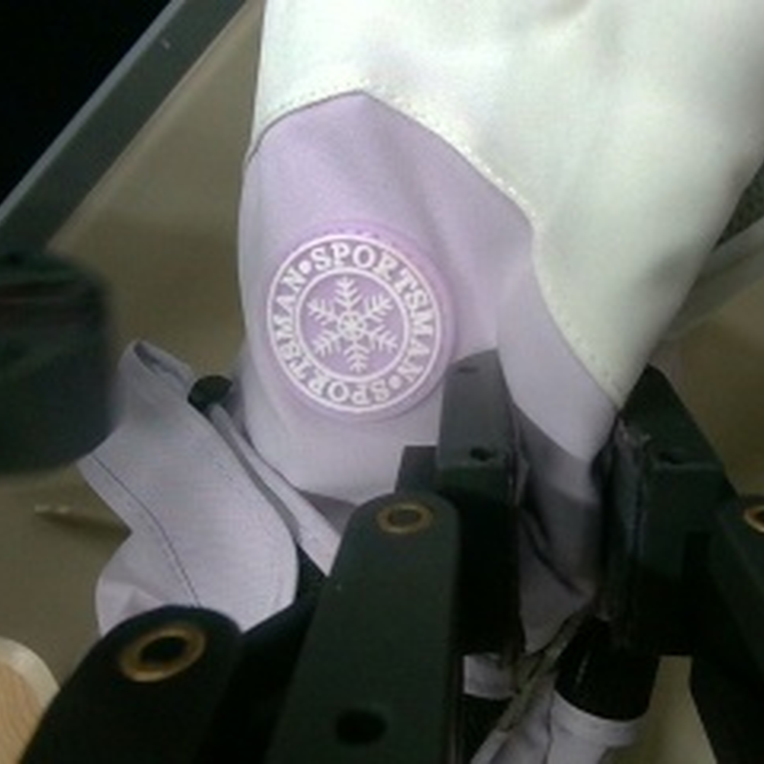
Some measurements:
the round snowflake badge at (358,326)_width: 0.02 meters
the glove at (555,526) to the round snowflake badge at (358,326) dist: 0.04 meters
